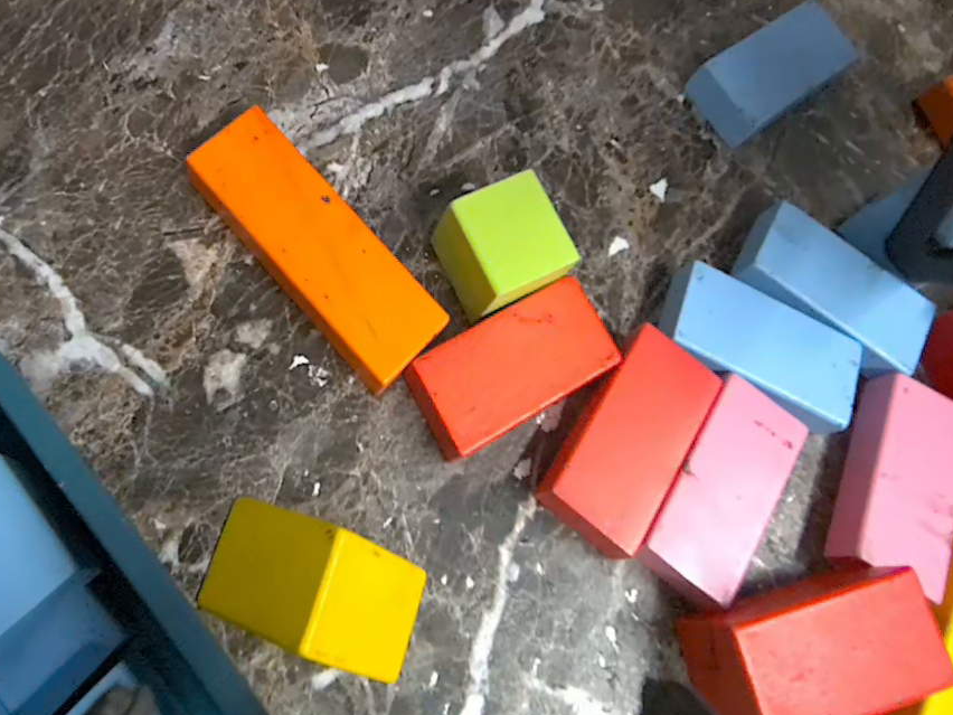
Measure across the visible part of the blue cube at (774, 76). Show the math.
Physical span ≈ 2.9 cm
Opposite edges: (746, 37), (794, 104)
Span in the image = sqrt((794 - 746)^2 + (104 - 37)^2) = 82 px
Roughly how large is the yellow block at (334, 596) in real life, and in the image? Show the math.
Physical span ≈ 5.7 cm
Opposite edges: (215, 553), (413, 626)
Span in the image = sqrt((413 - 215)^2 + (626 - 553)^2) = 211 px
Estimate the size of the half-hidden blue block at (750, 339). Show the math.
Physical span ≈ 6.5 cm
Opposite edges: (668, 293), (853, 396)
Span in the image = sqrt((853 - 668)^2 + (396 - 293)^2) = 212 px
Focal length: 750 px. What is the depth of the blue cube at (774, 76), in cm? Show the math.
Depth = focal length * physical span / span in the image = 750 * 2.9 / 82 = 26.5 cm
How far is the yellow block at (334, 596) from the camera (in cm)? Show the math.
Depth = focal length * physical span / span in the image = 750 * 5.7 / 211 = 20.3 cm
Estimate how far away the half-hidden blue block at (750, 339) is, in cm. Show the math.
Depth = focal length * physical span / span in the image = 750 * 6.5 / 212 = 23.0 cm
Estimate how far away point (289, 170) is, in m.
0.233
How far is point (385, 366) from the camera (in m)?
0.218
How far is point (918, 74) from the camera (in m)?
0.305
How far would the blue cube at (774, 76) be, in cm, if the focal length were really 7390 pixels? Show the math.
Depth = focal length * physical span / span in the image = 7390 * 2.9 / 82 = 261.4 cm
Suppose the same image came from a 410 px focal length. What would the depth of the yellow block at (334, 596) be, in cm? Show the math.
Depth = focal length * physical span / span in the image = 410 * 5.7 / 211 = 11.1 cm
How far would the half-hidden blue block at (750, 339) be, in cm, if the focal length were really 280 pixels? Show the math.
Depth = focal length * physical span / span in the image = 280 * 6.5 / 212 = 8.6 cm
